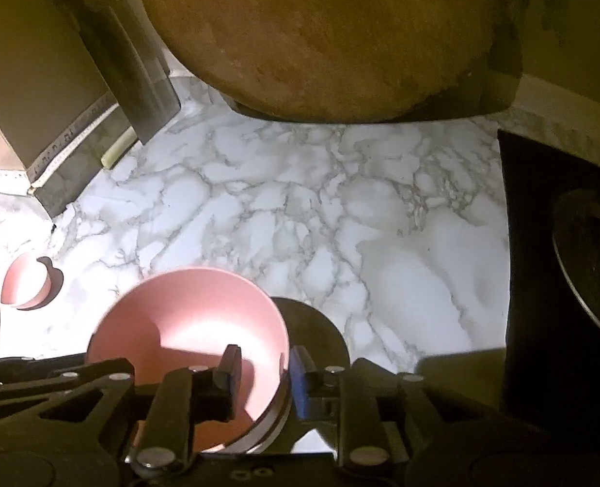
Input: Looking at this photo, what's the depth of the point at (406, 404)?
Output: Roughly 7.5 centimetres.
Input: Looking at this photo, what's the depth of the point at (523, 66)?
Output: Roughly 41.1 centimetres.
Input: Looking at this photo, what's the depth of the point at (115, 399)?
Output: Roughly 7.0 centimetres.
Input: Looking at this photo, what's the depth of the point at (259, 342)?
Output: Roughly 19.2 centimetres.
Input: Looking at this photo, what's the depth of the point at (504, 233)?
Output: Roughly 32.6 centimetres.
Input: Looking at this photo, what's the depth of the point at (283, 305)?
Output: Roughly 29.3 centimetres.
